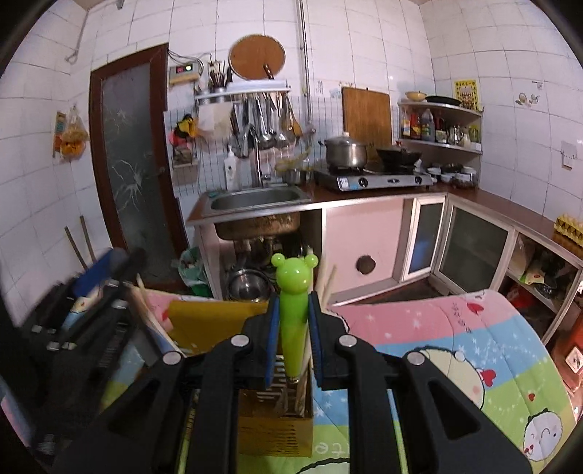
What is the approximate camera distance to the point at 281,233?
1.10 meters

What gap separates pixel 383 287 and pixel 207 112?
5.025 ft

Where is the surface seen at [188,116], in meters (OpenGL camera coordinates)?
(-0.595, 0.706, -1.050)

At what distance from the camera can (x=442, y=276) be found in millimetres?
1338

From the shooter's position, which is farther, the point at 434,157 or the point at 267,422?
the point at 434,157

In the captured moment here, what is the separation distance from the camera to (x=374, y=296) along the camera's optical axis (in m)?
1.41

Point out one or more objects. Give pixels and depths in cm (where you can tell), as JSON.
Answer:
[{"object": "fork", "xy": [293, 310], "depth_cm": 11.7}, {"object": "cartoon cloth", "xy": [456, 350], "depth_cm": 24.2}, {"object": "chopsticks", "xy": [329, 286]}, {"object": "caddy", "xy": [211, 321], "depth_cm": 17.2}]

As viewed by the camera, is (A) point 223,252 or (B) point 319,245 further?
(A) point 223,252

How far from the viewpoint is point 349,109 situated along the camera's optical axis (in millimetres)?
1374

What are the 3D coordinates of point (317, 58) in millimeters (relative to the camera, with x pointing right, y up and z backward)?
(170, 1248, -1180)

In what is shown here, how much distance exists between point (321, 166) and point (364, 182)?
0.41 meters

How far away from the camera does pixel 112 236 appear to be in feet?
4.27

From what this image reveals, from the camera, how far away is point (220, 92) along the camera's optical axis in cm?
107.2

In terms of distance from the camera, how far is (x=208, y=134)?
112.5cm

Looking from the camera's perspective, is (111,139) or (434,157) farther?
(434,157)

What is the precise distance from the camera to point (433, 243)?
134.5 cm

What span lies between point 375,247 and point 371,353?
50.96 inches

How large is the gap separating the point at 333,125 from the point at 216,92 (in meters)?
0.81
